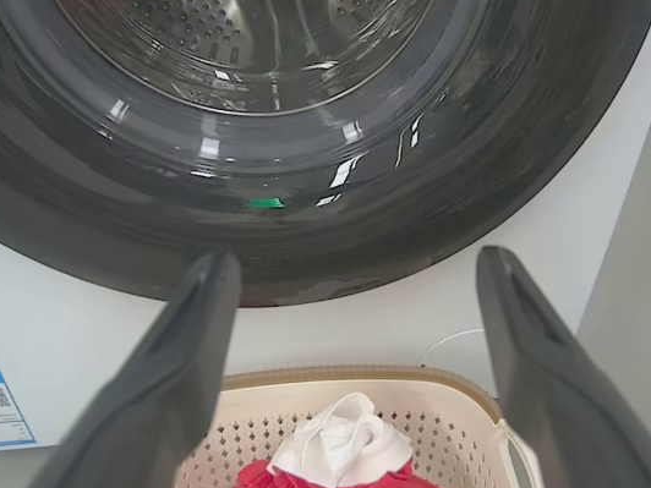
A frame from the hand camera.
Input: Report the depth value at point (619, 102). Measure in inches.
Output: Roughly 16.5 inches
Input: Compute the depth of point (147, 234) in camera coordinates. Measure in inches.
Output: Roughly 16.2 inches
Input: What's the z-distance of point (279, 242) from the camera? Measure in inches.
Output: Roughly 16.8 inches
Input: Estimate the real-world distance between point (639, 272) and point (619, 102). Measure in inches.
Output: Roughly 20.0 inches
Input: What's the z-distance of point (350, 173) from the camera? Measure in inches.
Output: Roughly 16.5 inches
